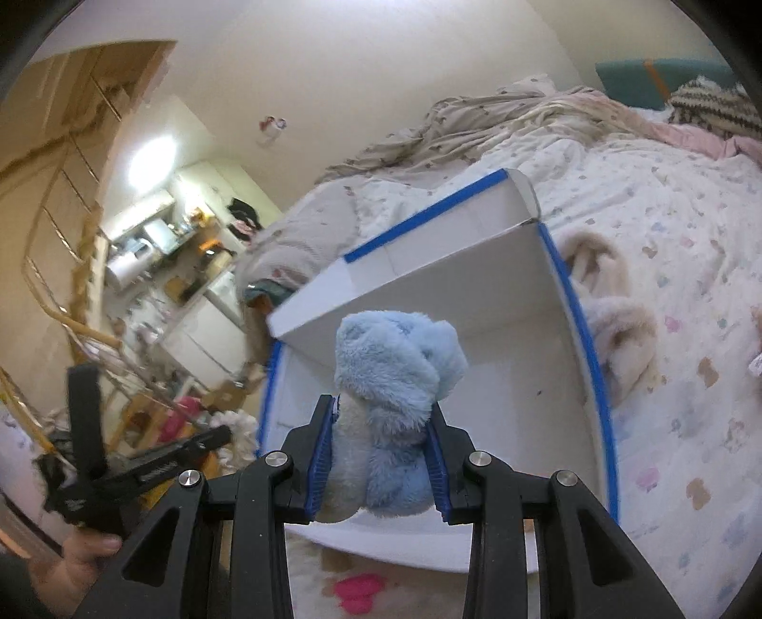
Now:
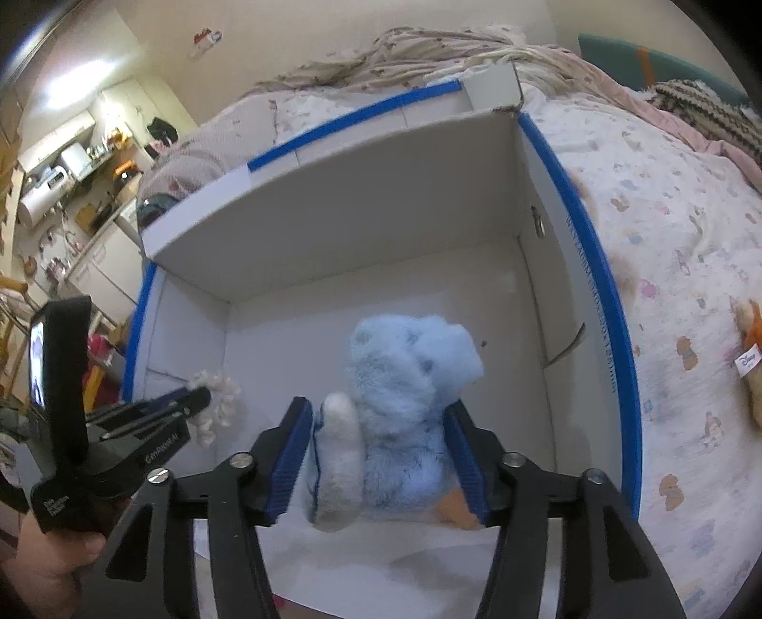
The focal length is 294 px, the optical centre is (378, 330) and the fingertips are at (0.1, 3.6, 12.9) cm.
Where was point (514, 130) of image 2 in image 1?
[537, 237]
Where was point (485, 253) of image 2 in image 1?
[536, 323]
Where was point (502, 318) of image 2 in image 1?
[551, 373]
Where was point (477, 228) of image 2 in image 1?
[528, 306]
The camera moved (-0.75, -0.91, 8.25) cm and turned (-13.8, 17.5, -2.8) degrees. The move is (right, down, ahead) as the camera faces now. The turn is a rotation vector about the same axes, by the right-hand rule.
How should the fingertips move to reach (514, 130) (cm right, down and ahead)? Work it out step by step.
Same point in image 1: (537, 237)
Lens distortion: too large to triangulate
Depth ≈ 11.9 cm
Right of the camera ≈ 7.3 cm
Down from the camera ≈ -10.8 cm
From the fingertips = (right, down, depth) - fingertips = (7.3, -10.8, 11.9) - (0.1, 3.6, 12.9) = (7.2, -14.4, -1.0) cm
Between the fingers? no
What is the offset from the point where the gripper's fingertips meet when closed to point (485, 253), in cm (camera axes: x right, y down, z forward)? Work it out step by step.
Same point in image 1: (536, 323)
Lens distortion: too large to triangulate
Depth ≈ 21.9 cm
Right of the camera ≈ 8.5 cm
Down from the camera ≈ -6.2 cm
From the fingertips = (right, down, depth) - fingertips = (8.5, -6.2, 21.9) - (0.1, 3.6, 12.9) = (8.4, -9.8, 9.0) cm
Between the fingers? no
